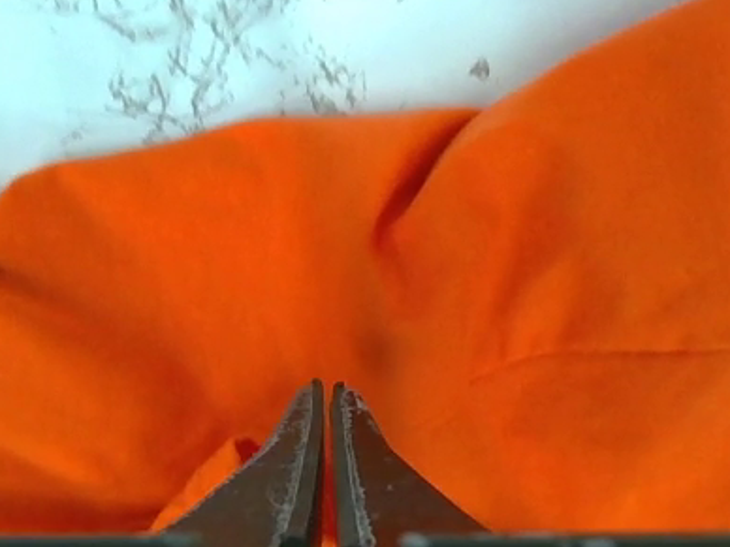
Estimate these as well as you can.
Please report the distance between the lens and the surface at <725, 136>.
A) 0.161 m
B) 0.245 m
A)

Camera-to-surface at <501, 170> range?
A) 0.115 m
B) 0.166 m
B)

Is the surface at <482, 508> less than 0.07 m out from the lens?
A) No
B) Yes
A)

